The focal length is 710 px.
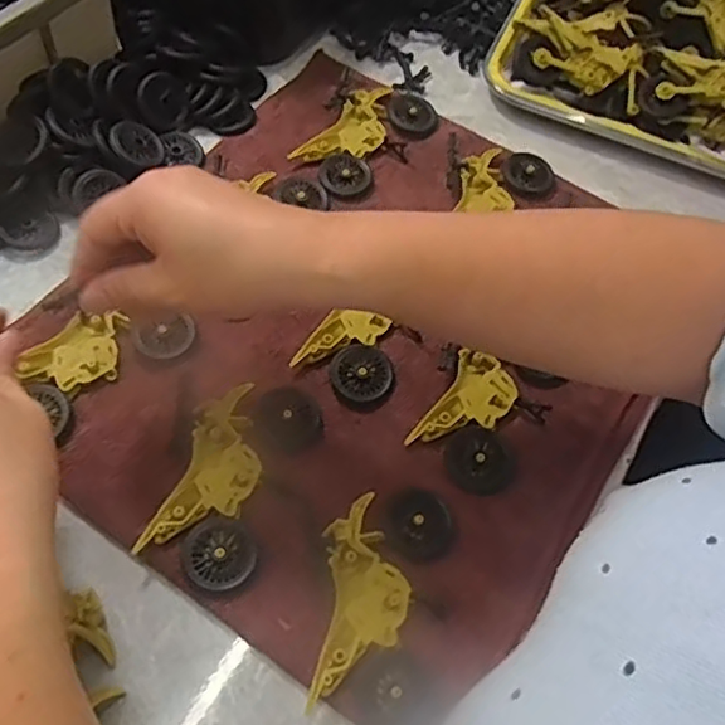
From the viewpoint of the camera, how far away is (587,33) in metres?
0.575

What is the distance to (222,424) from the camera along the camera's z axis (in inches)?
15.67

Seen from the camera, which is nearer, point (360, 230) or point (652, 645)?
point (652, 645)

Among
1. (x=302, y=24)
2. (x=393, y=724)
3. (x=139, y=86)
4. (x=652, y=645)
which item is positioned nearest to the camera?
(x=652, y=645)

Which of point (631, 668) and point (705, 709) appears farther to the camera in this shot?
point (631, 668)

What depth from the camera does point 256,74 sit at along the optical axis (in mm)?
560

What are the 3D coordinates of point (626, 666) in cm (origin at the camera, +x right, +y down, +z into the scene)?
(9.1, 10.4, 24.4)

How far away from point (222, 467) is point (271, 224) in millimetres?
148

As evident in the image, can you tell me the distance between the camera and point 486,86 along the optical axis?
0.585 meters

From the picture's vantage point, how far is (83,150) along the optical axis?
470 millimetres

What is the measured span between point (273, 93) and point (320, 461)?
0.320 metres

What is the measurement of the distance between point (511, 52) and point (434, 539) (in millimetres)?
428

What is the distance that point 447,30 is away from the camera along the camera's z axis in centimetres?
60.7

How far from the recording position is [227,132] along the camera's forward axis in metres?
0.533

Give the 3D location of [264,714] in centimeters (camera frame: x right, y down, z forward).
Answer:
(-4.6, 16.8, 33.9)

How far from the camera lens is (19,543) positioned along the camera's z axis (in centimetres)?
25.7

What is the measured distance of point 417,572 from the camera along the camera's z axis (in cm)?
36.6

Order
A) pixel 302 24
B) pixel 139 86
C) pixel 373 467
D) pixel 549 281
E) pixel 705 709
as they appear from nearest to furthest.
pixel 705 709, pixel 549 281, pixel 373 467, pixel 139 86, pixel 302 24

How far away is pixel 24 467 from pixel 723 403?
0.972ft

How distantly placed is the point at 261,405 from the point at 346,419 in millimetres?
50

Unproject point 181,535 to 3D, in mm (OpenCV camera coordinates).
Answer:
(-93, 89, 367)

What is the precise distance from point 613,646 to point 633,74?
1.532 ft

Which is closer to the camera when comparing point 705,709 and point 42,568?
point 705,709
